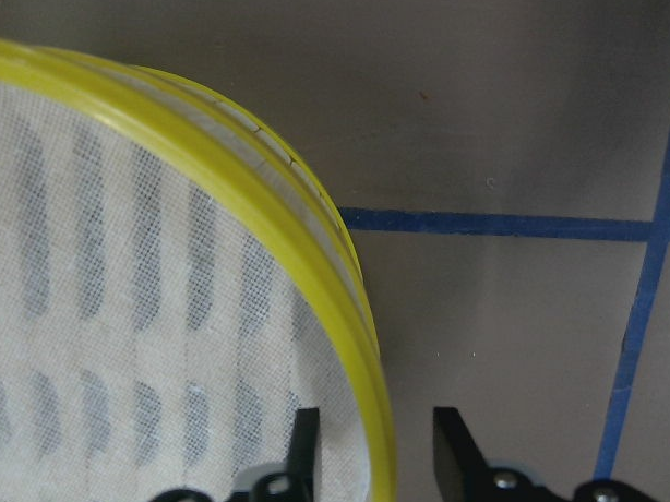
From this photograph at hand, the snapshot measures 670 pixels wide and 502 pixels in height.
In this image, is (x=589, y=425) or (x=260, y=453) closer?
(x=260, y=453)

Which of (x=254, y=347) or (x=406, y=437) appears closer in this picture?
(x=254, y=347)

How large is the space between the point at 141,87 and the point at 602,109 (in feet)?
0.640

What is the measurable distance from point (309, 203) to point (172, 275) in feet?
0.150

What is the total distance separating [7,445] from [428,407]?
182 millimetres

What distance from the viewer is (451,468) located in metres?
0.135

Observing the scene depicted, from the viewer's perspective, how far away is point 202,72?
0.214 m

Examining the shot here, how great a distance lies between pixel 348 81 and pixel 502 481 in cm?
16.5

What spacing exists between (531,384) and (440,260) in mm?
84

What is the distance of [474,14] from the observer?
8.29 inches

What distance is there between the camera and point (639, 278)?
244mm

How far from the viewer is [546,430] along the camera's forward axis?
26.5cm

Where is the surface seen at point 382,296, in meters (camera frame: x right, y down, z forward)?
(0.023, 0.022, 0.243)

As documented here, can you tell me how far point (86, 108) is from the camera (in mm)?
105

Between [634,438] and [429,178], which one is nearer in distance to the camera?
[429,178]

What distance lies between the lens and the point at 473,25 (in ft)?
0.695

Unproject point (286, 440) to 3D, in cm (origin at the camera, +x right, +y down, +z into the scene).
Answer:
(-1.6, 6.1, 16.2)

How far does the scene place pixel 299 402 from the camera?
158mm

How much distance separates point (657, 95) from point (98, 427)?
0.257 meters

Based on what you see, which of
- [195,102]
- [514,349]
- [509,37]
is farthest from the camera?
[514,349]

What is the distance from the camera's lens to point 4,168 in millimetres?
136

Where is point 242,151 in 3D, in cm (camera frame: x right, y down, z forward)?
(-2.2, -2.4, 12.2)

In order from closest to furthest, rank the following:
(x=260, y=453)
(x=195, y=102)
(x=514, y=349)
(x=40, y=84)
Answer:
(x=40, y=84), (x=195, y=102), (x=260, y=453), (x=514, y=349)
